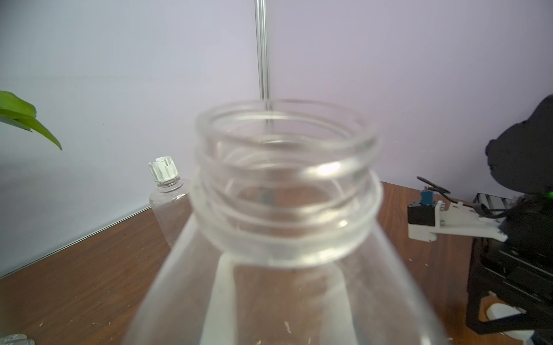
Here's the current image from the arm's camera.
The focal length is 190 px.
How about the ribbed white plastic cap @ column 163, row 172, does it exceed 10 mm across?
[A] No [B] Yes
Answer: [B]
